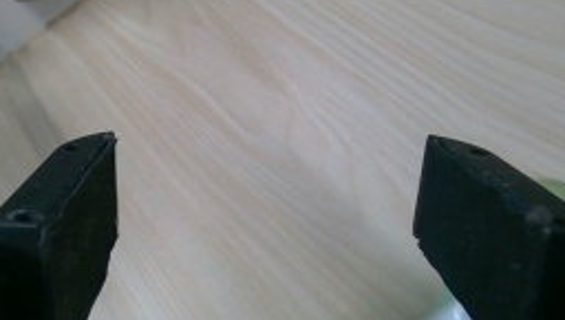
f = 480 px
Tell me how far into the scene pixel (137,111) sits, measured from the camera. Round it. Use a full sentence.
From the lens, pixel (137,111) is about 0.26 m away.

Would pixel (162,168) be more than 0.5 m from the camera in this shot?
no

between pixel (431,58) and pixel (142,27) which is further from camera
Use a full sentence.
Between pixel (142,27) and pixel (431,58), the one that lies farther from the camera is pixel (142,27).

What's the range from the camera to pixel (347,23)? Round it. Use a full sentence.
The distance from the camera to pixel (347,23) is 0.26 m.

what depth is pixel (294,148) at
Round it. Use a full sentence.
The camera sees pixel (294,148) at a depth of 0.23 m.

